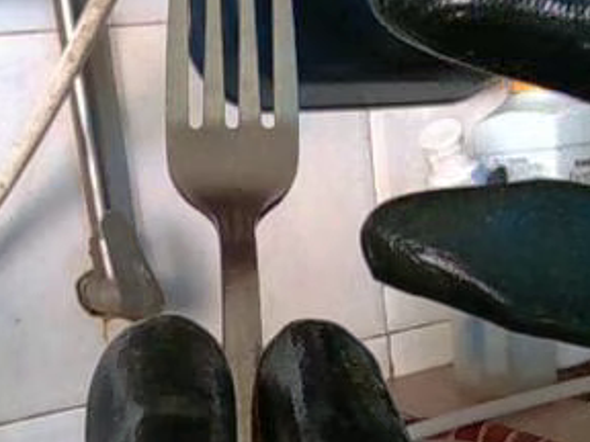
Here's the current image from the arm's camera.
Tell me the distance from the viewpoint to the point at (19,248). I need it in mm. 488 millimetres.
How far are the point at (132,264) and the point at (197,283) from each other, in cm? 9.5 centimetres.
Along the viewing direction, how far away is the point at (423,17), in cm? 9.7 centimetres.
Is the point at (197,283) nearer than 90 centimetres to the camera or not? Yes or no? Yes.
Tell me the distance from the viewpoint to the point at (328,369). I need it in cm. 8.8 centimetres.
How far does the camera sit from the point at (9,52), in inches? 19.3 inches.
